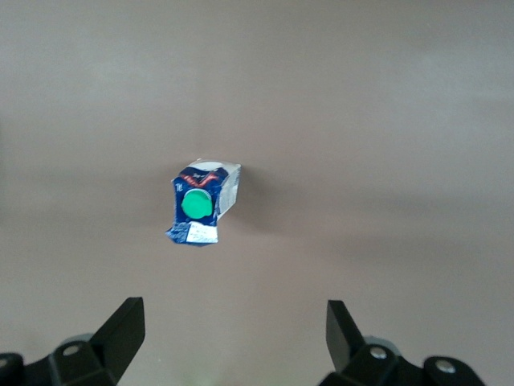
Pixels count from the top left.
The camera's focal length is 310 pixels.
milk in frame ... Yes.
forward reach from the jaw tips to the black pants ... Not found.
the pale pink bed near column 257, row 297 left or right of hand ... Not in view.
